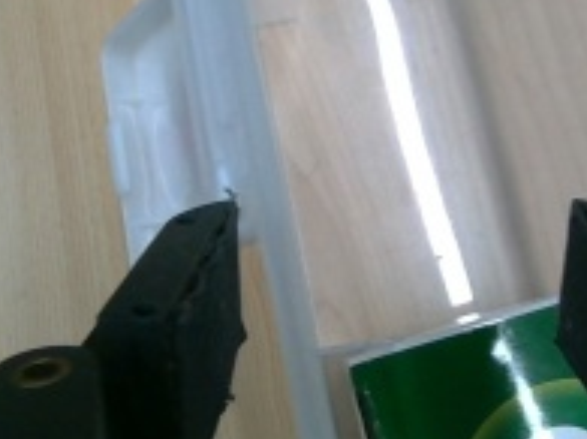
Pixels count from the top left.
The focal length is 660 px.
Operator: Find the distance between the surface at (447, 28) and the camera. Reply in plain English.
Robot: The surface at (447, 28) has a depth from the camera of 23.8 centimeters.
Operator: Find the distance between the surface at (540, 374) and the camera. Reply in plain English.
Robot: The surface at (540, 374) has a depth from the camera of 13.4 centimeters.
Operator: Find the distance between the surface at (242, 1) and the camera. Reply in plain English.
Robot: The surface at (242, 1) has a depth from the camera of 13.4 centimeters.
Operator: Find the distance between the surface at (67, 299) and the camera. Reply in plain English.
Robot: The surface at (67, 299) has a depth from the camera of 22.1 centimeters.
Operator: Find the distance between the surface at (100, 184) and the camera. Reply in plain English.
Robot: The surface at (100, 184) has a depth from the camera of 22.9 centimeters.
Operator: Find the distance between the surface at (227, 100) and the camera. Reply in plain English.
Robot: The surface at (227, 100) has a depth from the camera of 12.5 centimeters.
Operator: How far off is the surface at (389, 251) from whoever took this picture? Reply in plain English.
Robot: The surface at (389, 251) appears at a camera distance of 22.1 centimeters.
